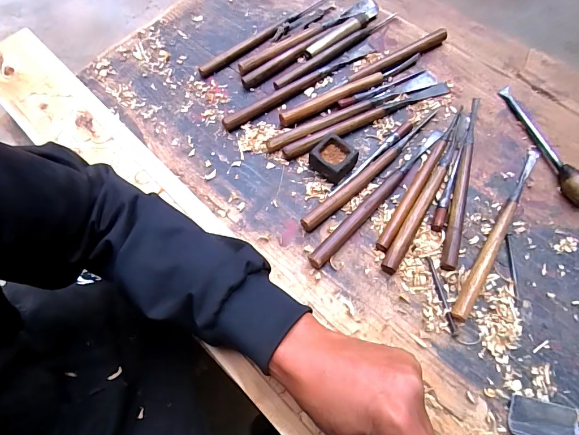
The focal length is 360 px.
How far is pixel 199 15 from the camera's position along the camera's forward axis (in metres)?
0.610

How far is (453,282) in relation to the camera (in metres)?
0.398

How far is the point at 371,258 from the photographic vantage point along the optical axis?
415 mm

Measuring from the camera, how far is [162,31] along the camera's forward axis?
1.967 ft

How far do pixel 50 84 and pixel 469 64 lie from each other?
0.605m

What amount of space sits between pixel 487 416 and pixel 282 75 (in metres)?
0.485

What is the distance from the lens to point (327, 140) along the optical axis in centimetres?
46.2

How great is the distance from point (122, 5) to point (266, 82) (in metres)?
1.233

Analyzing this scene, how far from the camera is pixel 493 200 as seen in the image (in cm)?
44.0

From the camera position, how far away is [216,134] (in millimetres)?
500

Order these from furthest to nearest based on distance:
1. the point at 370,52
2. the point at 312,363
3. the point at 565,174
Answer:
the point at 370,52 > the point at 565,174 > the point at 312,363

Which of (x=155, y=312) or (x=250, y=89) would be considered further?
(x=250, y=89)

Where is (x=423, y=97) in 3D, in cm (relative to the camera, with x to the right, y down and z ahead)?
(18.9, -16.9, 50.5)

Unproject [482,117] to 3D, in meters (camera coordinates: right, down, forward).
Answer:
(0.263, -0.136, 0.489)

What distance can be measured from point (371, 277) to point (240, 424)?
1.469 feet

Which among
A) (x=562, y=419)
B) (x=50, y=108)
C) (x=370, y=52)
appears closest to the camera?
(x=562, y=419)

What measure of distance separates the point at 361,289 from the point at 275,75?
336 mm

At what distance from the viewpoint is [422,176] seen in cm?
44.5

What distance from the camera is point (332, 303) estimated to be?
39.5 cm

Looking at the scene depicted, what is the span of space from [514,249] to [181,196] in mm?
396

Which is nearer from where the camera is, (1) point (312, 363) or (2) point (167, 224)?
(1) point (312, 363)

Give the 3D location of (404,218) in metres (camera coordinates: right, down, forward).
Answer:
(0.135, 0.001, 0.419)

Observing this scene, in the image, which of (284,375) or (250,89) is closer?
(284,375)
